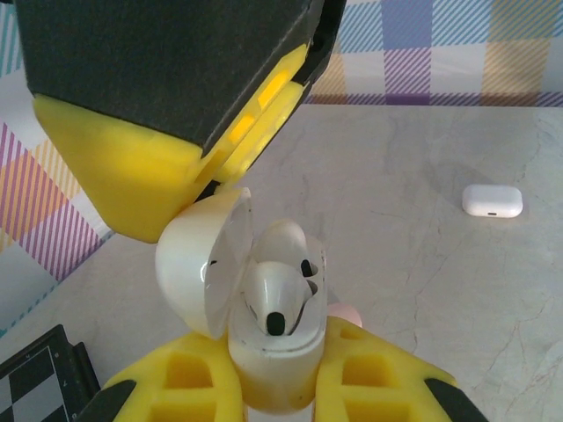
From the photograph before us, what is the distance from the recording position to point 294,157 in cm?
59.5

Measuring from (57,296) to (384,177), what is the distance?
0.49m

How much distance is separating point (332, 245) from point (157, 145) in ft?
1.23

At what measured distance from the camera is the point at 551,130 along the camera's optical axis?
1.578ft

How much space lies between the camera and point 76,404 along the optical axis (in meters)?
0.30

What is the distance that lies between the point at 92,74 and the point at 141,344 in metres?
0.38

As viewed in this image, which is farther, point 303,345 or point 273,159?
point 273,159

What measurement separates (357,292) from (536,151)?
323mm

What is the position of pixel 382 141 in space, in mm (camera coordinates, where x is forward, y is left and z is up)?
(566, -173, 115)

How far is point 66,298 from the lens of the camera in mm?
470

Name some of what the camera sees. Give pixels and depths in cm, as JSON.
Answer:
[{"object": "open charging case", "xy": [268, 356], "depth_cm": 6.2}, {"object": "lid", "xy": [198, 265], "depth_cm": 6.3}]

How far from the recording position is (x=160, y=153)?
63mm

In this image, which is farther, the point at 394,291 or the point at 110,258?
the point at 110,258

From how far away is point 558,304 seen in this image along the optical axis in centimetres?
30.2

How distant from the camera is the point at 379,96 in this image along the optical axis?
0.74 m

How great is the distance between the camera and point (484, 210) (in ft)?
1.27

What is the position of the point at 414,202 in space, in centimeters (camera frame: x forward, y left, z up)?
(44.2, -17.7, 1.2)

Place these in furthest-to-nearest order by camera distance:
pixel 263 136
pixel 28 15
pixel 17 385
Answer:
pixel 17 385, pixel 263 136, pixel 28 15
